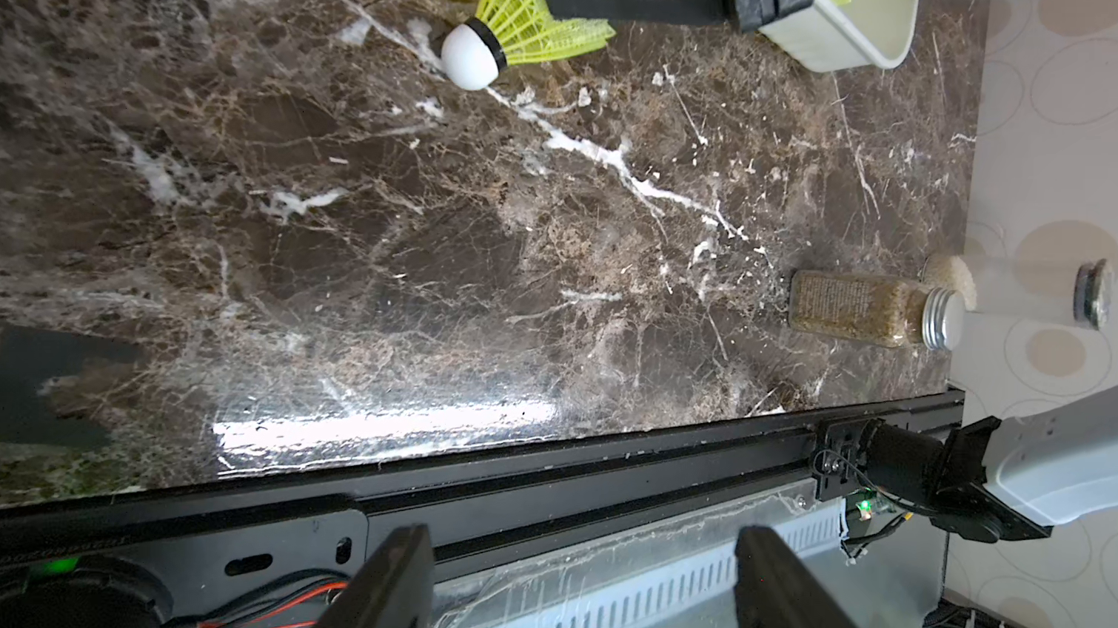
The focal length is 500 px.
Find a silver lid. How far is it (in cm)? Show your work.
Pixel: (945, 309)
Edge pixels: (939, 349), (947, 289)
Span in the image = √((947 − 939)² + (349 − 289)²) = 61 px
True span ≈ 4.1 cm
Depth = focal length × true span / span in the image = 500 × 4.1 / 61 = 33.6 cm
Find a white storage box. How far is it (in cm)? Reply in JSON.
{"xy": [832, 38], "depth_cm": 35.0}
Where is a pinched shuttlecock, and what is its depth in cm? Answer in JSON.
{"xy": [511, 32], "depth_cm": 23.0}
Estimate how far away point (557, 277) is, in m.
0.29
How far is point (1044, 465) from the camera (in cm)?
35.5
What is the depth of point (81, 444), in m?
0.17
